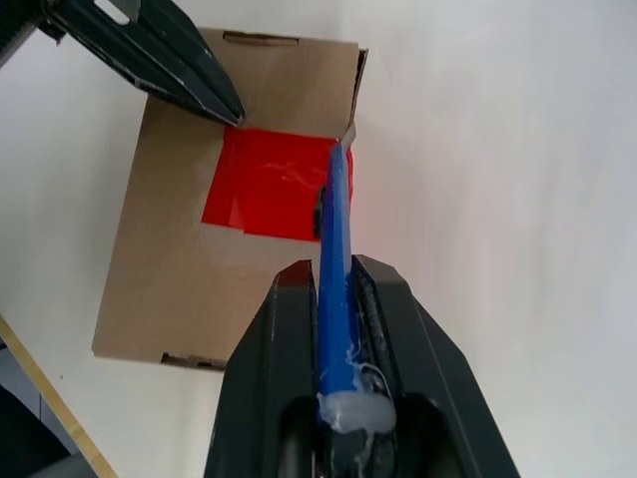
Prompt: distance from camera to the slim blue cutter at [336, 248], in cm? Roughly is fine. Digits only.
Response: 8

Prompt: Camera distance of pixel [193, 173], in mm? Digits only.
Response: 161

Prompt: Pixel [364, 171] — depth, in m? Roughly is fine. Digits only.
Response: 0.22

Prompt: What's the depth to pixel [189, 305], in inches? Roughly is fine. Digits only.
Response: 6

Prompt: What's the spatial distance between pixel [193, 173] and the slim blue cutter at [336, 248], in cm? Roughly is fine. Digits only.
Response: 10

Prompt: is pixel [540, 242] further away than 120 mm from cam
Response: yes

